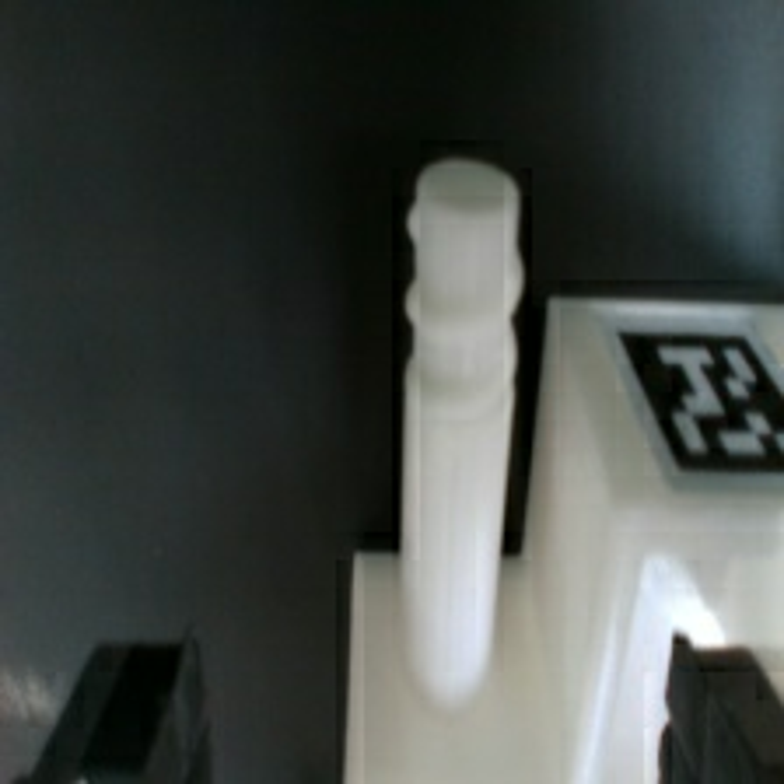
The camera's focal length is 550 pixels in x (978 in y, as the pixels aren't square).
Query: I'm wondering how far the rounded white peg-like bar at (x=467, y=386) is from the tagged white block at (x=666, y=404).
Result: 3 cm
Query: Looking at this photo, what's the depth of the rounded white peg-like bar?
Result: 7 cm
